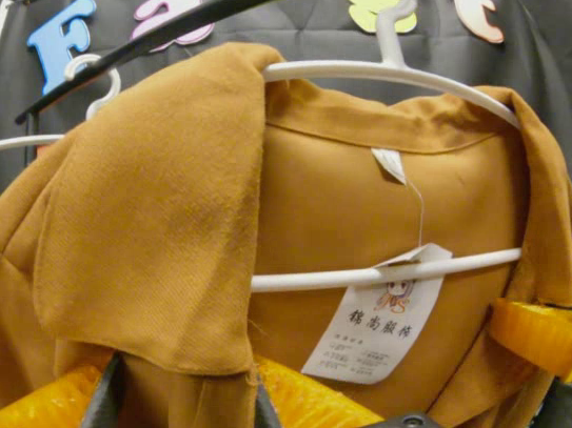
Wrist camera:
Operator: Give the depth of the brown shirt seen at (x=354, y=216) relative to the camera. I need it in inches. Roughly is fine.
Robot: 5 in.
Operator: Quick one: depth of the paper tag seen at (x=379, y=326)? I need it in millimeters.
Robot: 141 mm.
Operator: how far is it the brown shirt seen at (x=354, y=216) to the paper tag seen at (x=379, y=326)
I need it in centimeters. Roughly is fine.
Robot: 6 cm.
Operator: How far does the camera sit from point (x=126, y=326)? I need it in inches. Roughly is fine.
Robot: 3 in.
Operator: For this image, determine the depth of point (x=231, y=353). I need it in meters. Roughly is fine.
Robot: 0.09 m.
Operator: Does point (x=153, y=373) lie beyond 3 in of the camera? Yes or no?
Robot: Yes.
